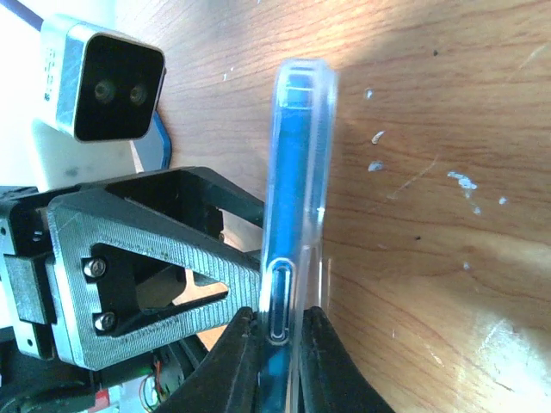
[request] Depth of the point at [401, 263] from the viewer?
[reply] 12.0 cm
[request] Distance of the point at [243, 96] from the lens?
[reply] 20.3 cm
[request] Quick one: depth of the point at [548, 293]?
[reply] 8.5 cm
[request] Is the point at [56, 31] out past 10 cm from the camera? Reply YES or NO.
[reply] YES
